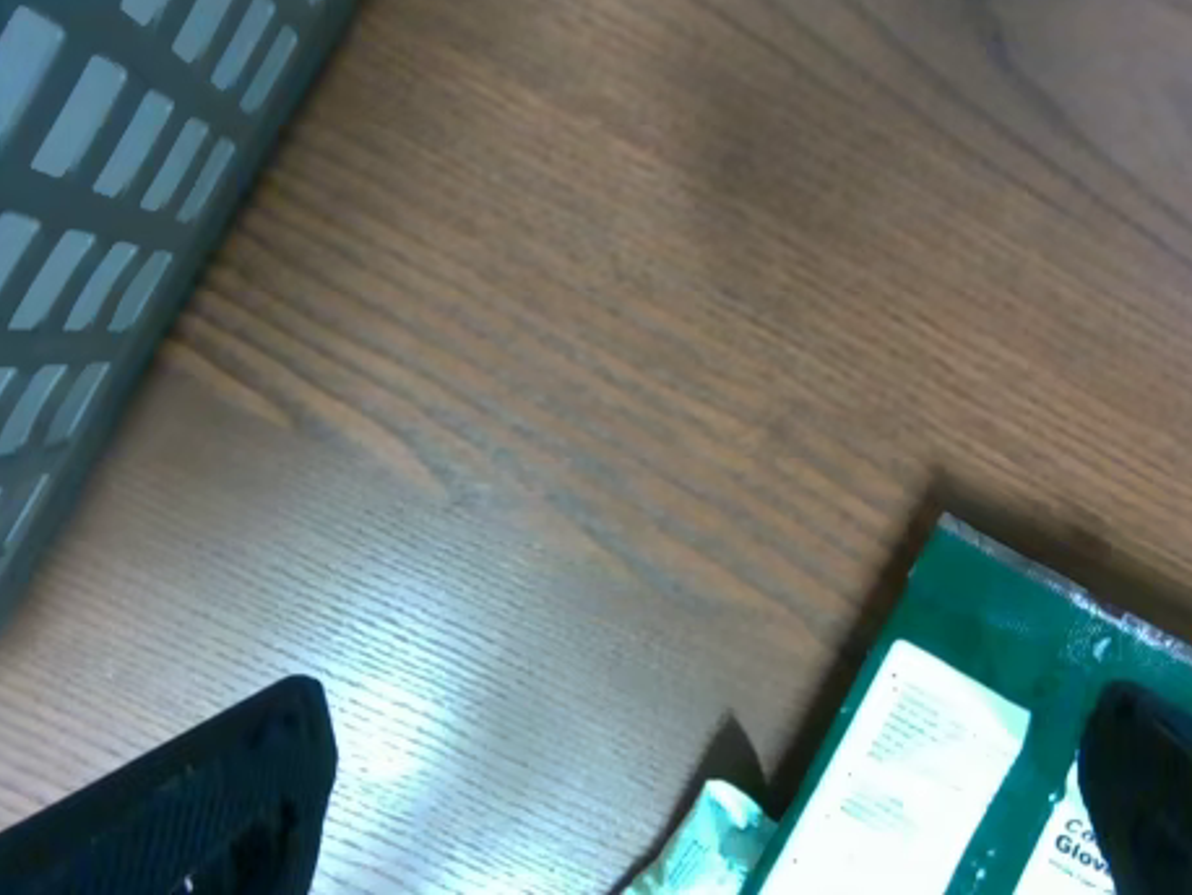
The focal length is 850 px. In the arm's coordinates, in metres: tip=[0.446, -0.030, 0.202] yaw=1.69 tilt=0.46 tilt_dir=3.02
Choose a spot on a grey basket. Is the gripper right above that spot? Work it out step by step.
Grey basket: pixel (84, 84)
Going straight down, the gripper lands at: (627, 515)
Error right in the image ≈ -0.114 m
Error up in the image ≈ 0.100 m
Image right, in the arm's axes = (cos(yaw), sin(yaw)) = (cos(1.69), sin(1.69)) = (-0.119, 0.993)
Image up, in the arm's axes = (-sin(yaw), cos(yaw)) = (-0.993, -0.119)
Move = error right × image right + error up × image up = -0.114 × (-0.119, 0.993) + 0.100 × (-0.993, -0.119) = (-0.086, -0.125) m
Goal = tip + move = (0.446, -0.030) + (-0.086, -0.125) = (0.360, -0.155) m
Length of the move = √((-0.086)² + (-0.125)²) = 0.152 m
Lined up (within 0.02 m)? 0.152 ≥ 0.02, so no
